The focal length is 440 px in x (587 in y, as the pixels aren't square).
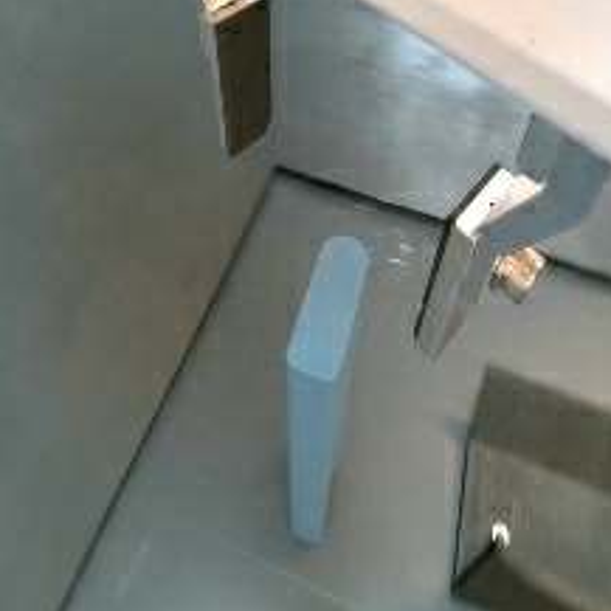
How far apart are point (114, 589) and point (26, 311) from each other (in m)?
0.133

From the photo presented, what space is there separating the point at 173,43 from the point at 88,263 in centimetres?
15.7

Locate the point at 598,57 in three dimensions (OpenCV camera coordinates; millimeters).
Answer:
(41, -26, 61)

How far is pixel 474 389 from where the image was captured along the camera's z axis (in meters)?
0.323

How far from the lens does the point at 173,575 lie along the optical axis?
0.262 m

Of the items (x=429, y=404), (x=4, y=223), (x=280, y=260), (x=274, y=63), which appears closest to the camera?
(x=4, y=223)

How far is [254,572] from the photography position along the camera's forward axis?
0.864 ft

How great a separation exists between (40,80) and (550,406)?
0.360 metres

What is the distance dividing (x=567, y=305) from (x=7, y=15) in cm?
42.8

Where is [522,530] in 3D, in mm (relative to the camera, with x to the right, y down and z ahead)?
(134, 104, 270)

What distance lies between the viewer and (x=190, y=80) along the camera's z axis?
1.177 ft

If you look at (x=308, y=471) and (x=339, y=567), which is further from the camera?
(x=339, y=567)

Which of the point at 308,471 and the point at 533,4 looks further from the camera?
the point at 308,471

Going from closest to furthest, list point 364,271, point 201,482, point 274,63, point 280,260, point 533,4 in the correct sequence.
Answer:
point 533,4, point 364,271, point 201,482, point 280,260, point 274,63

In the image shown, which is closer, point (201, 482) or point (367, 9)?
point (201, 482)

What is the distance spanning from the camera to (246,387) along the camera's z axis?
321 mm

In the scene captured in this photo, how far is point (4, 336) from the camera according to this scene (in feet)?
0.796

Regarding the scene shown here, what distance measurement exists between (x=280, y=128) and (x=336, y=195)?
72 millimetres

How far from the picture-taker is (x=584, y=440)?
0.280 m

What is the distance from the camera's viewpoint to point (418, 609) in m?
0.256

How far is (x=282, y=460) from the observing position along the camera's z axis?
0.296m

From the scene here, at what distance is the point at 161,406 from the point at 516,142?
12.86 inches

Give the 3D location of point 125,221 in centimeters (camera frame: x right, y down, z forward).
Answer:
(-12.5, -4.4, 30.3)
